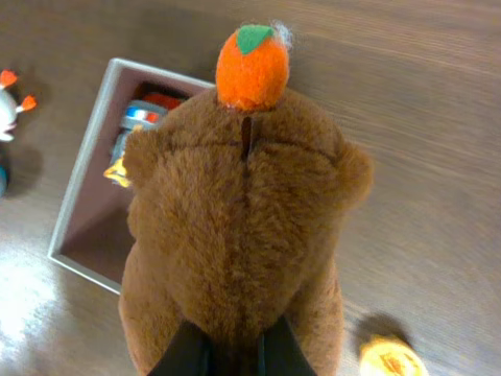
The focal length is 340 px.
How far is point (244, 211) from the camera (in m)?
0.077
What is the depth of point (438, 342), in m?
0.308
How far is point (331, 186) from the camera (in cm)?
8.4
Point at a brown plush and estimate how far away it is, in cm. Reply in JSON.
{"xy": [240, 205], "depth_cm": 7.7}
